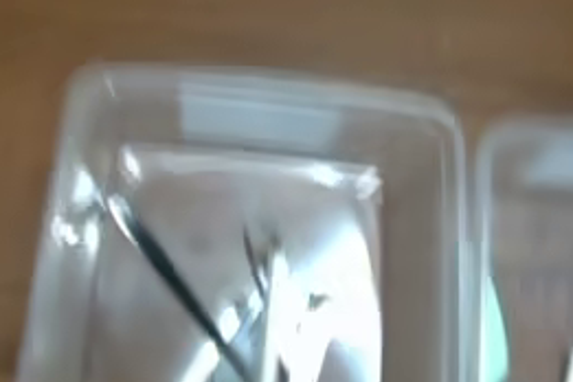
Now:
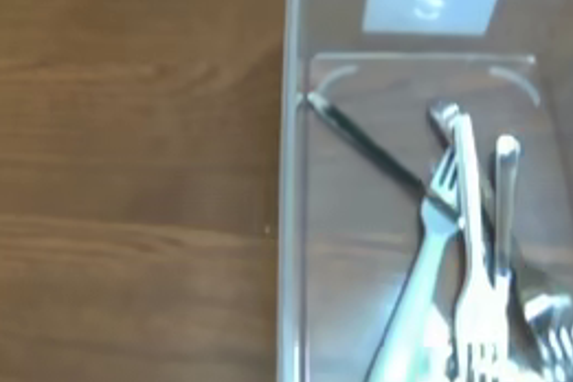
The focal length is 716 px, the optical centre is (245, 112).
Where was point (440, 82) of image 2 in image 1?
[269, 190]
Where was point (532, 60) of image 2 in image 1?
[376, 173]
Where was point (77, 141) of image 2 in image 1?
out of view
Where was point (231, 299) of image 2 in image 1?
out of view
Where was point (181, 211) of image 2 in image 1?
out of view
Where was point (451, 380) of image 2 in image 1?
out of view
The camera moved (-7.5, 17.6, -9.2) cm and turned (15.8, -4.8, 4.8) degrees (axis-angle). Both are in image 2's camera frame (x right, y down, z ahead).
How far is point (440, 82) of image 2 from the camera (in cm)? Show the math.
In image 1: (269, 190)
Lens distortion: small
With the camera's turn undone = (269, 190) rotated by (-15.8, 4.8, -4.8) degrees = (349, 398)
Disparity in y = 398 − 82 = 316 px
Pixels from centre = 398 − 112 = 286 px
Depth = (focal length × move down − pixels from centre × move ahead) / disparity = (716 × 17.6 − 286 × (-9.2)) / 316 = (12601.6 − (-2631.2)) / 316 = 15232.8 / 316 = 48.2 cm
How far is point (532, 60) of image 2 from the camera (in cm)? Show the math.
In image 1: (376, 173)
Lens distortion: small
With the camera's turn undone = (376, 173) rotated by (-15.8, 4.8, -4.8) degrees = (464, 370)
Disparity in y = 370 − 60 = 310 px
Pixels from centre = 370 − 112 = 258 px
Depth = (focal length × move down − pixels from centre × move ahead) / disparity = (716 × 17.6 − 258 × (-9.2)) / 310 = (12601.6 − (-2373.6)) / 310 = 14975.2 / 310 = 48.3 cm
